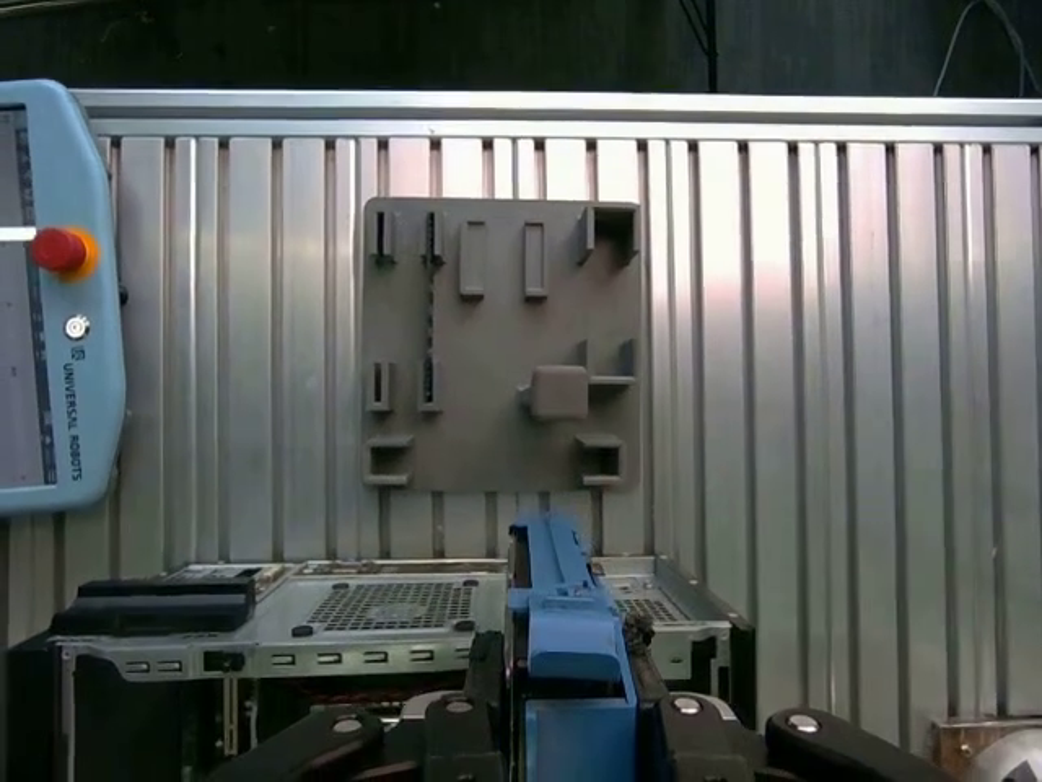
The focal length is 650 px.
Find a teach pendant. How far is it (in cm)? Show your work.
Pixel: (51, 311)
Edges: (63, 87), (63, 509)
Size in the image = 509 - 87 = 422 px
Actual size ~ 28.7 cm
Depth = focal length * actual size / size in the image = 650 * 28.7 / 422 = 44.2 cm
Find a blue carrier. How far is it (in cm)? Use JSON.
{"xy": [562, 618], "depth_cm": 13.1}
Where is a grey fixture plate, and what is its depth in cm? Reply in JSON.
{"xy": [497, 342], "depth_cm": 47.6}
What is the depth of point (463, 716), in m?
0.104
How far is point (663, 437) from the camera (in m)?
0.491
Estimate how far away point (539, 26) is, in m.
1.316
